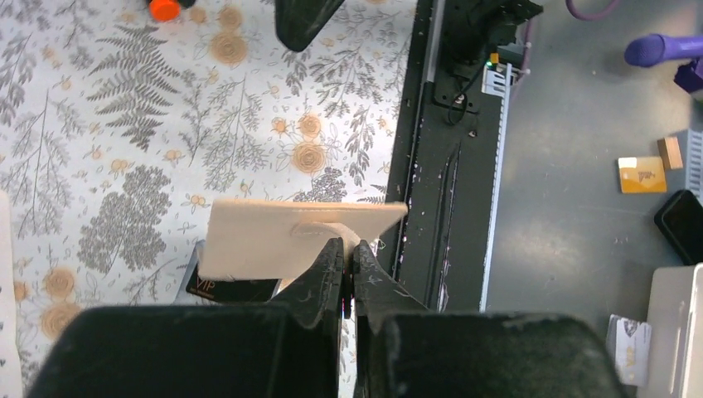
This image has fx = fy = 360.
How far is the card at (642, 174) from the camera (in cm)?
57.6
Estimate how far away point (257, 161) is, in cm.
44.3
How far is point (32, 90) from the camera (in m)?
0.401
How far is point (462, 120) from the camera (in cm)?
50.3
